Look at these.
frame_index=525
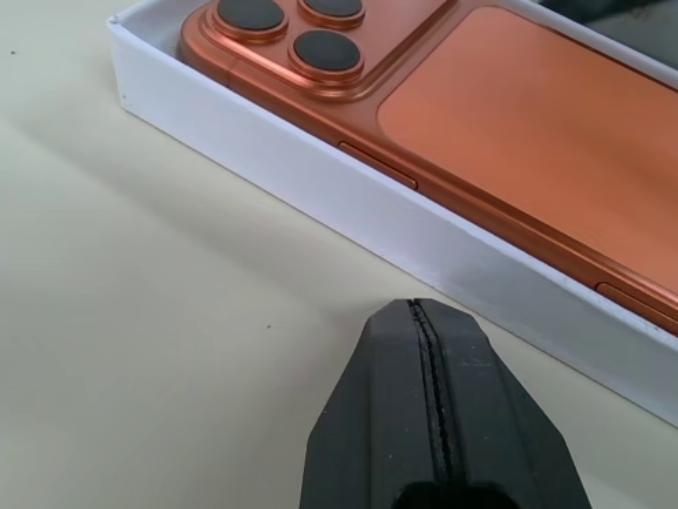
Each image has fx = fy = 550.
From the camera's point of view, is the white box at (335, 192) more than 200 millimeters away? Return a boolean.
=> False
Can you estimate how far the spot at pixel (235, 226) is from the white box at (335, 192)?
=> 22 millimeters
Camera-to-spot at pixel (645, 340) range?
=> 90 millimeters
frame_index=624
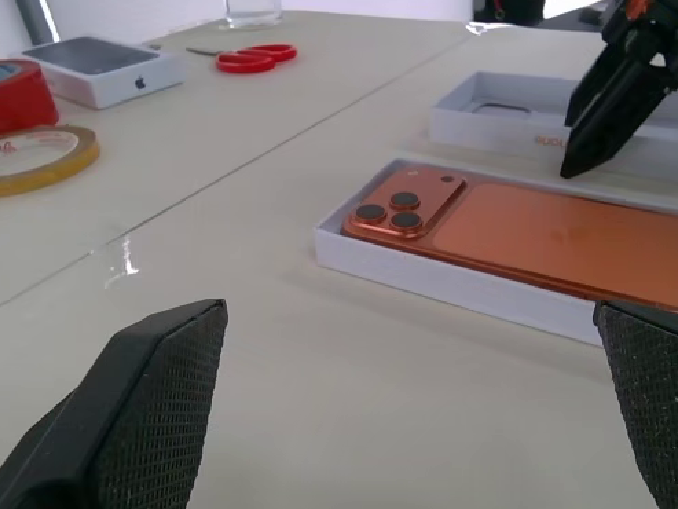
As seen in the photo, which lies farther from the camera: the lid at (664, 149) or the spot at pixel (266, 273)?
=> The lid at (664, 149)
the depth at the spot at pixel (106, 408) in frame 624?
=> 63 millimeters
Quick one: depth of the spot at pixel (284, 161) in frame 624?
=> 378 millimeters
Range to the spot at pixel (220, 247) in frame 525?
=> 108 millimeters
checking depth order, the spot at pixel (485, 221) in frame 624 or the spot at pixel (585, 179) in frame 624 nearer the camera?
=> The spot at pixel (485, 221) in frame 624
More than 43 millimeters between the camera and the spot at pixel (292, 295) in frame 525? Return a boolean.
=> True
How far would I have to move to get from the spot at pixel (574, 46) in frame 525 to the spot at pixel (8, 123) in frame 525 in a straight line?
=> 137 millimeters
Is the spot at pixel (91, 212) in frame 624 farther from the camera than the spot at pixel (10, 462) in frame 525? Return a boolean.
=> True
